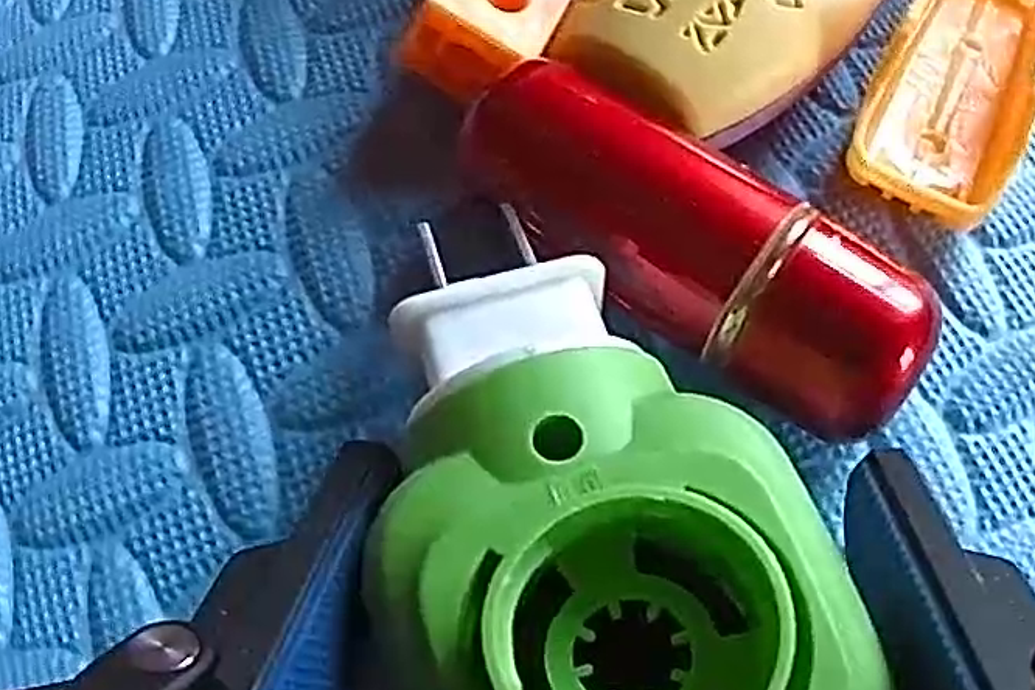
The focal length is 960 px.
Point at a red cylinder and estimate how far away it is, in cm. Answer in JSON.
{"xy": [717, 257], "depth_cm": 12.0}
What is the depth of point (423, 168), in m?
0.154
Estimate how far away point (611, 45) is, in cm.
13.9
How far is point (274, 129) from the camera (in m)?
0.157
